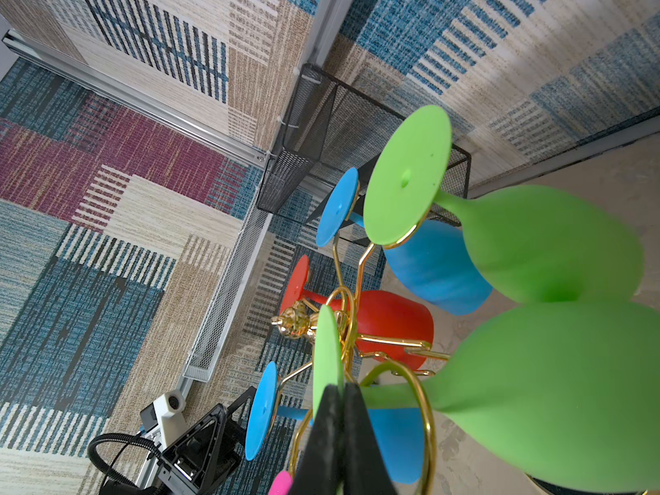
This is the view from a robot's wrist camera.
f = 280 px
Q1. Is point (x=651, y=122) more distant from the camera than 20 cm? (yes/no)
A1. yes

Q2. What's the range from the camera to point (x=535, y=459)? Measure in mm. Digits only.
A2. 112

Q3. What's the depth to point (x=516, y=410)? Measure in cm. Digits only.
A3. 11.3

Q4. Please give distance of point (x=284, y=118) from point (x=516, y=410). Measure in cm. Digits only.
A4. 50.0

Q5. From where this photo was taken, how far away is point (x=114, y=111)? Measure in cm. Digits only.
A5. 66.4

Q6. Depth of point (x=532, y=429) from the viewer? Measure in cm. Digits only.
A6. 11.0

